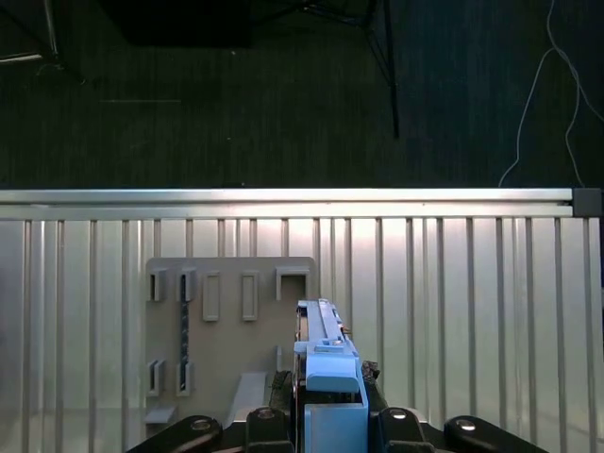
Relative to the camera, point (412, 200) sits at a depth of 18.9 inches.
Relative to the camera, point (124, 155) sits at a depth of 49.5 inches.
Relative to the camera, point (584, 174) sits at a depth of 53.2 inches.
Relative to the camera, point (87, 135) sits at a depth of 49.3 inches.
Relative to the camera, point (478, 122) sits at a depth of 52.3 inches.
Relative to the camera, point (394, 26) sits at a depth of 51.8 inches.
